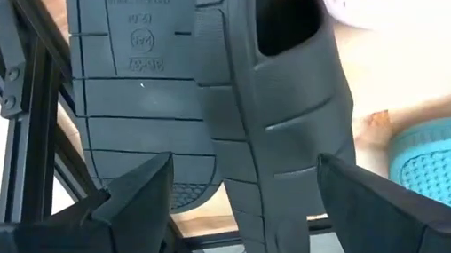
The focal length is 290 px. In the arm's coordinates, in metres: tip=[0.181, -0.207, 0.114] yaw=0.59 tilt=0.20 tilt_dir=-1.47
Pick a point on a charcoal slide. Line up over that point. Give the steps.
Charcoal slide: pixel (275, 104)
Spot straight below the gripper: (249, 63)
Gap right in the image ~ 0.010 m
Gap up in the image ~ 0.020 m, ignoring height (the point only appears below the landing spot because of the viewpoint)
Image right, in the arm's axes = (cos(yaw), sin(yaw)) = (cos(0.59), sin(0.59)) = (0.831, 0.556)
Image up, in the arm's axes = (-sin(yaw), cos(yaw)) = (-0.556, 0.831)
Move = gap right * image right + gap up * image up = 0.010 * (0.831, 0.556) + 0.020 * (-0.556, 0.831) = (-0.003, 0.022) m
Goal = tip + move = (0.181, -0.207) + (-0.003, 0.022) = (0.178, -0.185) m
Length of the move = sqrt((-0.003)**2 + 0.022**2) = 0.022 m
Already lined up (within 0.02 m)? 0.022 >= 0.02, so no
